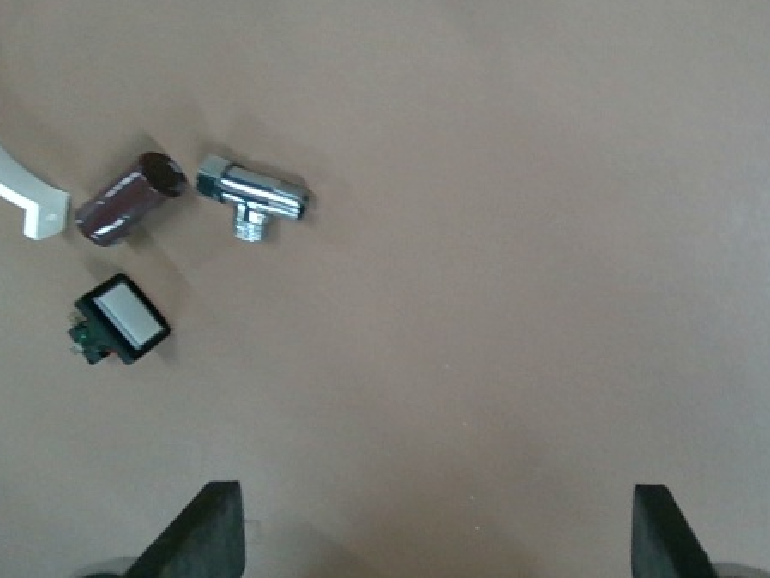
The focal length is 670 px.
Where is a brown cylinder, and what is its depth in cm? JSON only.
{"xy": [155, 180], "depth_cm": 36.5}
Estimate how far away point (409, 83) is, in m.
0.342
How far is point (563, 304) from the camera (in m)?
0.376
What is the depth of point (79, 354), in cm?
45.5
